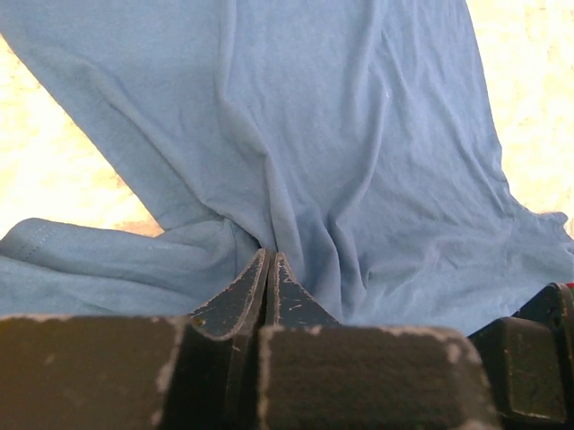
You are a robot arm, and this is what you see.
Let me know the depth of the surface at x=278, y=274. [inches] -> ~4.5in
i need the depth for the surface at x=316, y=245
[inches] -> ~9.9in
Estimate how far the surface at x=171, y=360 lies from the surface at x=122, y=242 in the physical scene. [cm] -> ~19.3cm
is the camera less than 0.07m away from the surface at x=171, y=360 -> yes
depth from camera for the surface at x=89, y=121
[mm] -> ~222mm
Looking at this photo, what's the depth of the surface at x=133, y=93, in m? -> ~0.235m
